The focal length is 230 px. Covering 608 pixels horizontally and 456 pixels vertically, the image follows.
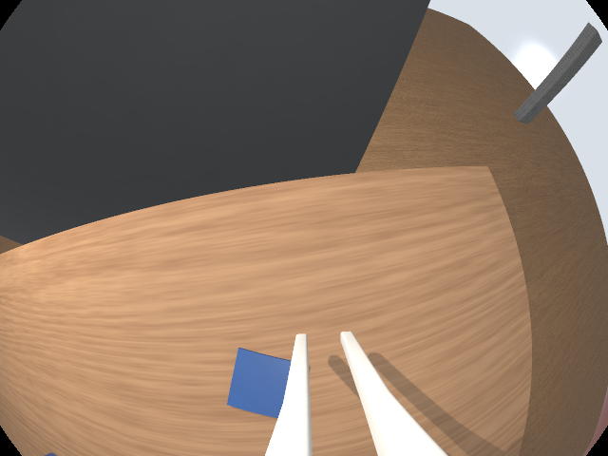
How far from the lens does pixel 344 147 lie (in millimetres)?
541

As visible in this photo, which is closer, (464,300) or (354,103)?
(464,300)

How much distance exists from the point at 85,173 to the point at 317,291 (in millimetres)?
618

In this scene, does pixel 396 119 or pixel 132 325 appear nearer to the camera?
pixel 132 325

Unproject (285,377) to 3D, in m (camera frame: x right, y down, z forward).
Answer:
(-0.012, 0.098, 0.125)

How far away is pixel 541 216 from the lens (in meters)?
1.005

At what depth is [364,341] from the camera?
13.7cm

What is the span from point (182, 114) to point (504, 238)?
50.7 centimetres

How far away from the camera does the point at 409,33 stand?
237 mm

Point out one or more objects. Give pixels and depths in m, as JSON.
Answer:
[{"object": "tile", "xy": [258, 383], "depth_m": 0.123}]

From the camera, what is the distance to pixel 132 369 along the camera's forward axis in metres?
0.117

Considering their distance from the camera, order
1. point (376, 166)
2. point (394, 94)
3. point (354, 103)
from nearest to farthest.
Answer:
point (354, 103) < point (376, 166) < point (394, 94)

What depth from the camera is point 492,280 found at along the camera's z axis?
0.503 feet

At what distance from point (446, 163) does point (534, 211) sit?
900 mm

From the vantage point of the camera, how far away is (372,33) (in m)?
0.243

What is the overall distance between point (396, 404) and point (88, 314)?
0.768 feet

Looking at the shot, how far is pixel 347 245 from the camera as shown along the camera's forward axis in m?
0.158

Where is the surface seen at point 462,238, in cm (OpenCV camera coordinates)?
(13.9, 1.0, 16.4)
